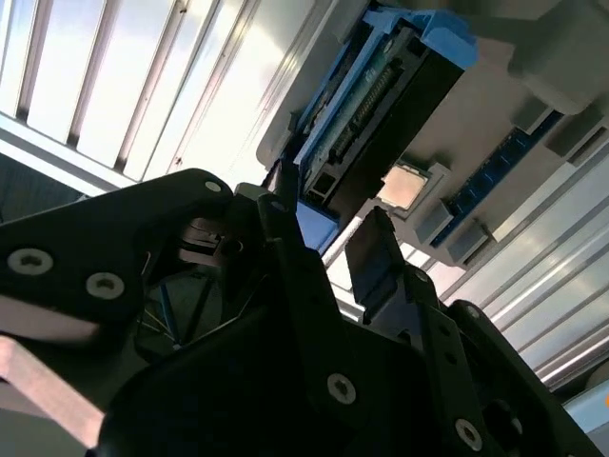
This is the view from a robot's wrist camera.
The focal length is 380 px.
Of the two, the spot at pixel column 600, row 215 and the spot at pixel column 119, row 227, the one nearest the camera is the spot at pixel column 119, row 227.
